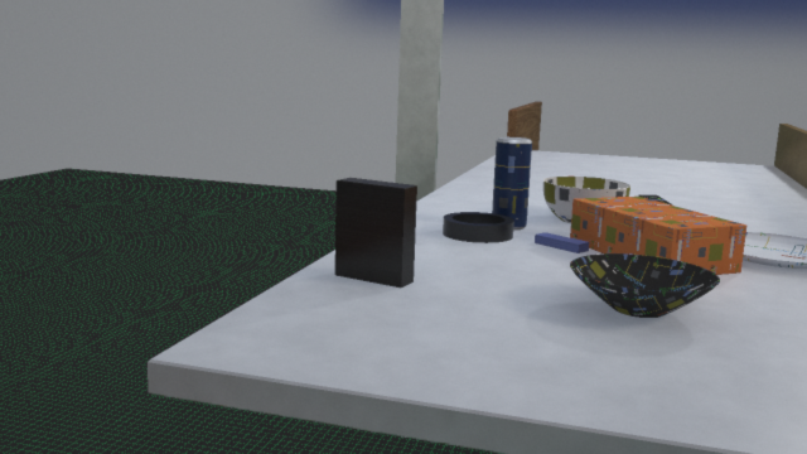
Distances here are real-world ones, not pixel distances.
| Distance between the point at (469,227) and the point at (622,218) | 20.3 centimetres |
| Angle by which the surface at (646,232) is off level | 90° |
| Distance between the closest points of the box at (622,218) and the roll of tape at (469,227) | 7.9 centimetres |
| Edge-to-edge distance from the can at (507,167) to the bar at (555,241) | 6.9 centimetres |
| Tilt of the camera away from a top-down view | 78° |
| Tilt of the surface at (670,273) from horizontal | 43° |
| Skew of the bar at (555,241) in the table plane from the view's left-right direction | 47° |
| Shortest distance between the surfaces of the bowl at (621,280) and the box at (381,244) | 16.8 centimetres |
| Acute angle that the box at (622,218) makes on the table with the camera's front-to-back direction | 22° |
